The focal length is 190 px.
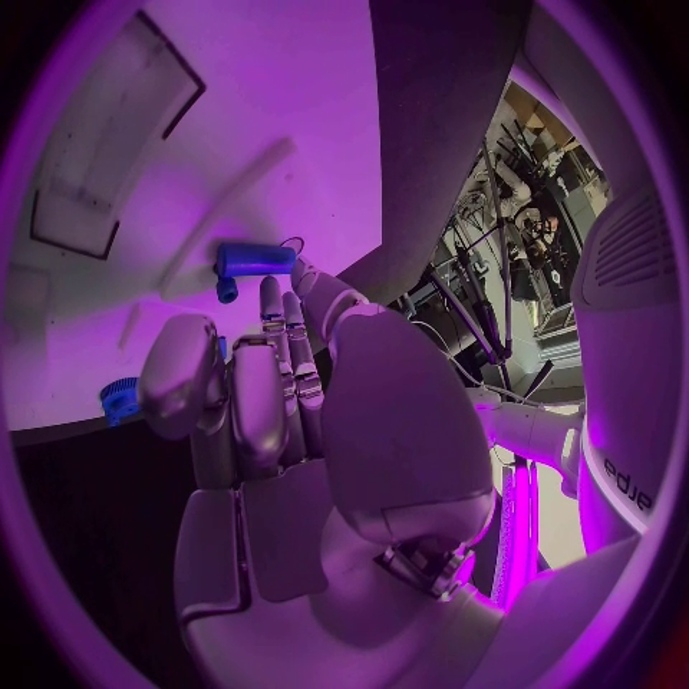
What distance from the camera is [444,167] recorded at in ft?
0.460

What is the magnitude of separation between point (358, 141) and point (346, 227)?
68 millimetres

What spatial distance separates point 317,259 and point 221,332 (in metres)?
0.114

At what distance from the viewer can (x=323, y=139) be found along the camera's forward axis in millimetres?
79

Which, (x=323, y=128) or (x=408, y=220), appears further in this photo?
(x=408, y=220)

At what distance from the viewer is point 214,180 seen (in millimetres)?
67

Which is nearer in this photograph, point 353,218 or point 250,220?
point 250,220

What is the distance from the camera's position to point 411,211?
0.189 metres

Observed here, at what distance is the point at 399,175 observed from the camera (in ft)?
0.432

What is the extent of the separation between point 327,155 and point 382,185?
0.063 m

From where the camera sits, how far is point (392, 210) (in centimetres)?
17.2

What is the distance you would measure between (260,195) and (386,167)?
0.092 meters

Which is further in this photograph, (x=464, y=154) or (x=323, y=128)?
(x=464, y=154)

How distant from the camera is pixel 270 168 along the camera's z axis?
0.248ft

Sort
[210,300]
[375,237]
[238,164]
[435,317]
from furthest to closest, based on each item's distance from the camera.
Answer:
[435,317] > [375,237] > [210,300] > [238,164]

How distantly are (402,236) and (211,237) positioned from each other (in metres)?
0.226

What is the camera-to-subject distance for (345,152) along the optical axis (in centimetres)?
9.1

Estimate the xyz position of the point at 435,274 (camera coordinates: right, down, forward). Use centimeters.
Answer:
(29.4, -16.9, 53.5)

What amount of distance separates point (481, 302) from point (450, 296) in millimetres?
143

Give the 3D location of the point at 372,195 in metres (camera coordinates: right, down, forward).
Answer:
(0.027, -0.095, 0.138)

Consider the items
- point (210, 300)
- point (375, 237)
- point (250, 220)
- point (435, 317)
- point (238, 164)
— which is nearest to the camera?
point (238, 164)

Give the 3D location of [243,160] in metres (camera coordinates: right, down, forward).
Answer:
(-0.045, -0.068, 0.068)

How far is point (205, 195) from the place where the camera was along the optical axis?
71 mm
